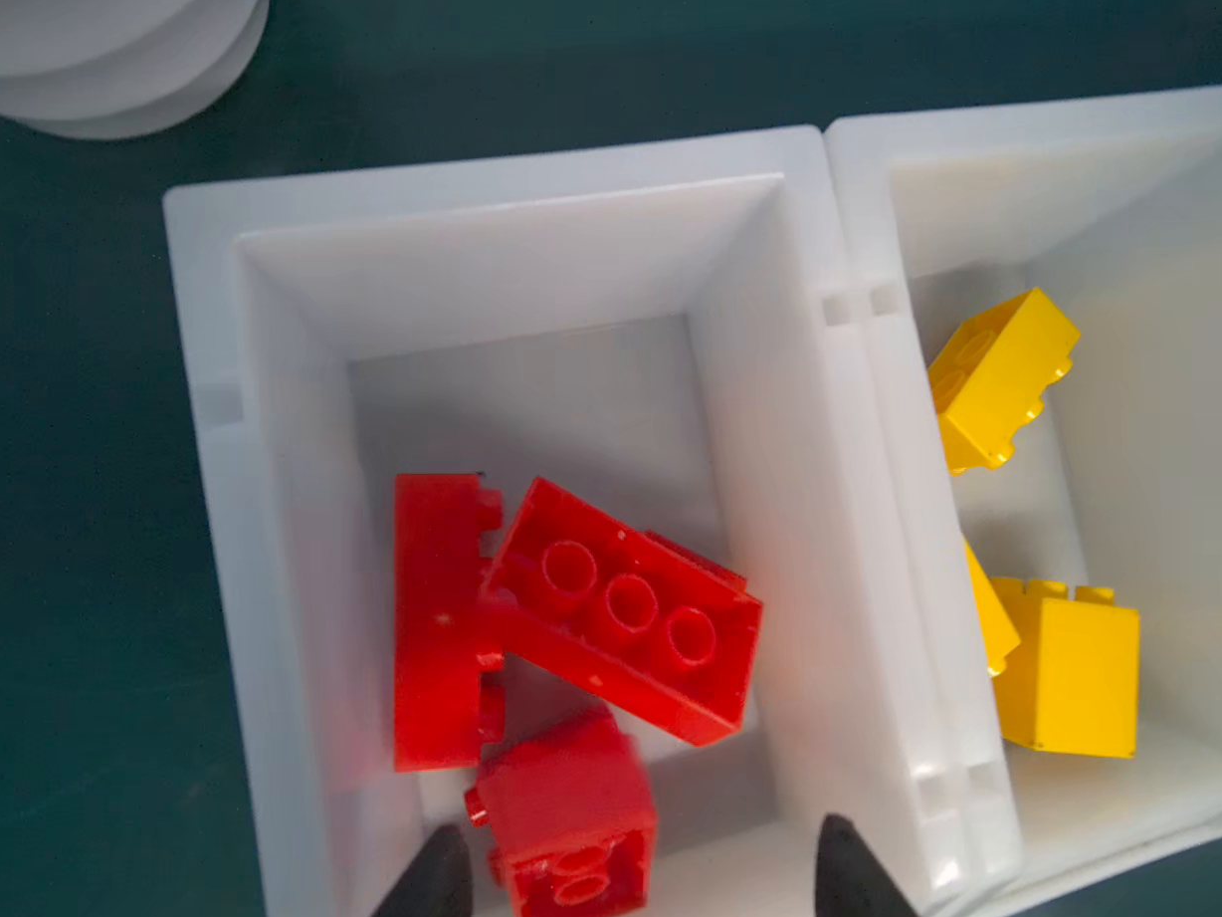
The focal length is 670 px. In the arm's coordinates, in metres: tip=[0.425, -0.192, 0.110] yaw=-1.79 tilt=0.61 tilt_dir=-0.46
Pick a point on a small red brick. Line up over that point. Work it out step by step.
Small red brick: at (569, 826)
Going straight down, the gripper lands at: (579, 712)
Gap right in the image ≈ -0.004 m
Gap up in the image ≈ -0.017 m
Image right, in the arm's axes = (cos(yaw), sin(yaw)) = (cos(-1.79), sin(-1.79)) = (-0.217, -0.976)
Image up, in the arm's axes = (-sin(yaw), cos(yaw)) = (0.976, -0.217)
Move = gap right · image right + gap up · image up = -0.004 · (-0.217, -0.976) + (-0.017) · (0.976, -0.217) = (-0.016, 0.008) m
New position = tip + move = (0.425, -0.192) + (-0.016, 0.008) = (0.409, -0.184) m
Length of the move = √((-0.016)² + 0.008²) = 0.018 m
Lined up before the move (within 0.02 m)? 0.018 < 0.02, so yes
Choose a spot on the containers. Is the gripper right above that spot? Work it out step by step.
Containers: at (493, 184)
Going straight down, the gripper lands at: (579, 712)
Gap right in the image ≈ -0.022 m
Gap up in the image ≈ 0.101 m
Image right, in the arm's axes = (cos(yaw), sin(yaw)) = (cos(-1.79), sin(-1.79)) = (-0.217, -0.976)
Image up, in the arm's axes = (-sin(yaw), cos(yaw)) = (0.976, -0.217)
Move = gap right · image right + gap up · image up = -0.022 · (-0.217, -0.976) + 0.101 · (0.976, -0.217) = (0.103, 0.000) m
New position = tip + move = (0.425, -0.192) + (0.103, 0.000) = (0.528, -0.192) m
Length of the move = √(0.103² + 0.000²) = 0.103 m
Lined up (within 0.02 m)? 0.103 ≥ 0.02, so no
